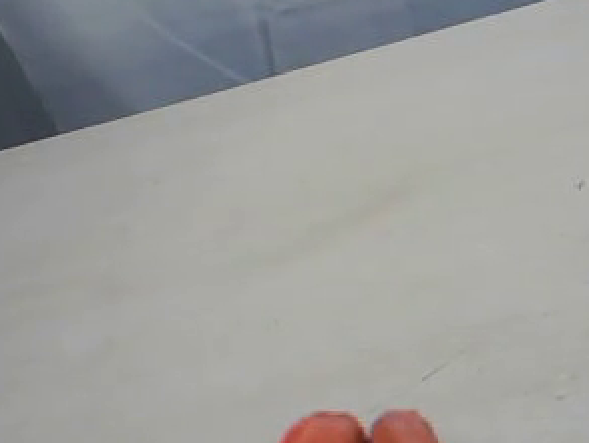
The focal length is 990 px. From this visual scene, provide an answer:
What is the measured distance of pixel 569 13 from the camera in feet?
2.115

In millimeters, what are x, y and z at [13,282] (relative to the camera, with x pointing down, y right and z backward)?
(34, -156, -565)

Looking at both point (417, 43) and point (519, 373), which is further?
point (417, 43)

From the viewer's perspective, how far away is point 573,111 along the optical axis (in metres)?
0.533

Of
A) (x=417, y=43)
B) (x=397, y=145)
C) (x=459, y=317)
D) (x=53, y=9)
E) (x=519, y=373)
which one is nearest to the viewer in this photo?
(x=519, y=373)

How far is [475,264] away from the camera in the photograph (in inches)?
17.54

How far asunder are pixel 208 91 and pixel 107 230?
0.237m

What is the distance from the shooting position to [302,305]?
1.511ft

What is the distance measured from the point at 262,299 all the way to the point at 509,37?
0.278 m

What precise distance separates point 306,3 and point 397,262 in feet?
1.090

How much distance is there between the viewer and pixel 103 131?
71.5cm

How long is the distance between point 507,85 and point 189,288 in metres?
0.228

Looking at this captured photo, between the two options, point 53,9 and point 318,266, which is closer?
point 318,266

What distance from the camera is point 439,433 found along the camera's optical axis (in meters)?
0.366

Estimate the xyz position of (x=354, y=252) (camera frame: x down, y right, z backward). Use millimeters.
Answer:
(15, 30, -483)

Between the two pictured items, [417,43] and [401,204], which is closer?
[401,204]

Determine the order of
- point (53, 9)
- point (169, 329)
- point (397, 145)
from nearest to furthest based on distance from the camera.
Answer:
1. point (169, 329)
2. point (397, 145)
3. point (53, 9)

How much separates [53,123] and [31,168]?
122 millimetres

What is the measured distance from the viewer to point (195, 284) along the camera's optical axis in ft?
1.651

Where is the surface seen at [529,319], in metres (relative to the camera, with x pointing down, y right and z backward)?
(0.040, 0.097, -0.403)

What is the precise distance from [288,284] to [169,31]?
1.134ft

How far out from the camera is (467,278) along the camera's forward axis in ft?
1.439

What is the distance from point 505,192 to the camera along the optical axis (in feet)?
1.600
